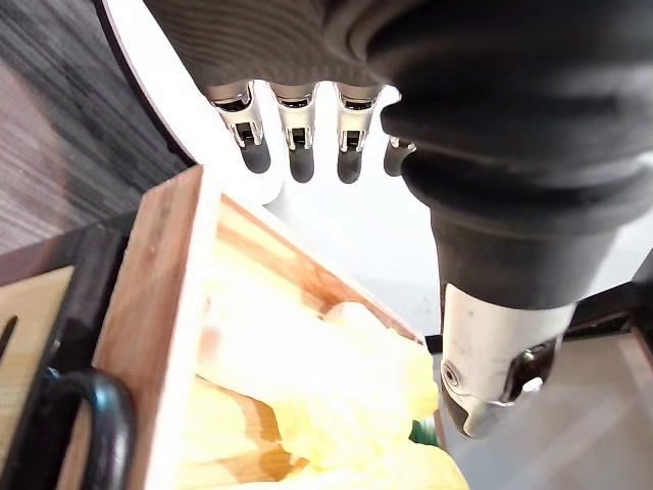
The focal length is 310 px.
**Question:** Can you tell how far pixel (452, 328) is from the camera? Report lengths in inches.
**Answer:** 3.8

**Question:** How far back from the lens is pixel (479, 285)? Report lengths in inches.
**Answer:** 3.1

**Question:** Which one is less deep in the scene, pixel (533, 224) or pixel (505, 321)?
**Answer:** pixel (533, 224)

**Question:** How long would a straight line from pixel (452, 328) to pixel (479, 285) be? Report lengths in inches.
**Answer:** 1.0

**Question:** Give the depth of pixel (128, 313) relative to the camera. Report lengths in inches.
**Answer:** 2.8

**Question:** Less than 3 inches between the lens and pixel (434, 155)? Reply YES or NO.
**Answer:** YES

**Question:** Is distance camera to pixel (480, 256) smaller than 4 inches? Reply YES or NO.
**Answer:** YES

